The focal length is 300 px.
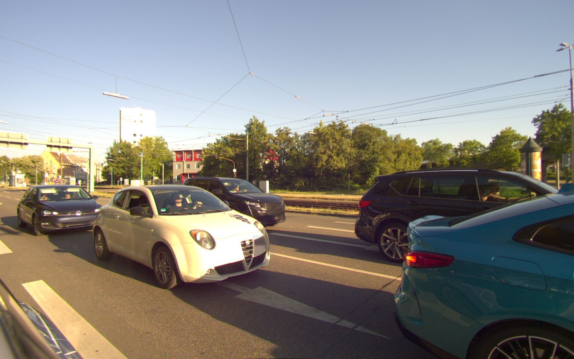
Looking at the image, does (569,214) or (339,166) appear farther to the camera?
(339,166)

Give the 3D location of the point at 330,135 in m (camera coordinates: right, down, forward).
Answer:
(8.23, -7.12, 51.23)

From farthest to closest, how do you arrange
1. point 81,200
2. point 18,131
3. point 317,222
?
point 18,131, point 317,222, point 81,200

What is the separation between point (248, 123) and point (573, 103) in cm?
4960

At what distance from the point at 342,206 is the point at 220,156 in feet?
155

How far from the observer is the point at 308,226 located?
33.5 feet

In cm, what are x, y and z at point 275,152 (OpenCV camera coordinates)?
(-135, -478, 5648)

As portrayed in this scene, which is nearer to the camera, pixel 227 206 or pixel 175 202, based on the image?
pixel 227 206

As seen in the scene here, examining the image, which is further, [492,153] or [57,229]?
[492,153]

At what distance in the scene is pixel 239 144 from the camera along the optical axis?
6865 cm

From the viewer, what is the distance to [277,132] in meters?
57.5

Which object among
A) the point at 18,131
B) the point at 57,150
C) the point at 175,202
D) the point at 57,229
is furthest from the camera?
the point at 57,150

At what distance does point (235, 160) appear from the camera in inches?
2656

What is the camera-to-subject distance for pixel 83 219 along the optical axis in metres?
8.92

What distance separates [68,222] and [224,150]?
2191 inches

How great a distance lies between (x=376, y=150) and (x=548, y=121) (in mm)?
38457

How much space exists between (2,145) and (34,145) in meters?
2.65

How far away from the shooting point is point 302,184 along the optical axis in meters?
49.8

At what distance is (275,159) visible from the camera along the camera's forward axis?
56.6 m

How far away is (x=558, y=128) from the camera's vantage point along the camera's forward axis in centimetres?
5757

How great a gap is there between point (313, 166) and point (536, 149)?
1127 inches

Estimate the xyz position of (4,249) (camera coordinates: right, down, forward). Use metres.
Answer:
(-6.49, 1.60, 6.96)

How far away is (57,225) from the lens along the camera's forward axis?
835 centimetres
